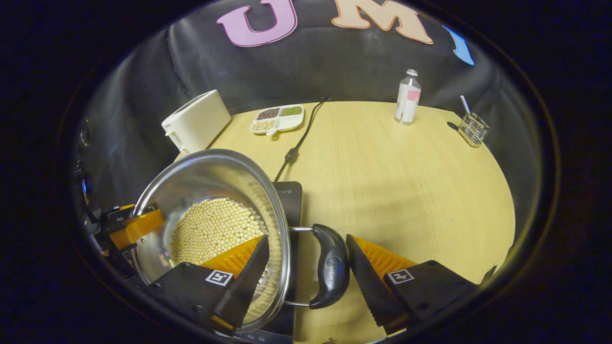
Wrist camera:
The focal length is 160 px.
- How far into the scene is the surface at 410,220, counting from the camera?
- Roughly 0.209 metres from the viewpoint.
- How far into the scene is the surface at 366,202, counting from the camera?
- Roughly 0.249 metres from the viewpoint.
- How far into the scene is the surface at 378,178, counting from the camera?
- Roughly 0.278 metres from the viewpoint.
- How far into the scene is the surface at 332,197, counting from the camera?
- Roughly 0.265 metres from the viewpoint.
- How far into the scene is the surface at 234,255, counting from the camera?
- Roughly 0.099 metres from the viewpoint.
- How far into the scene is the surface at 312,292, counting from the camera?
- Roughly 0.158 metres from the viewpoint.
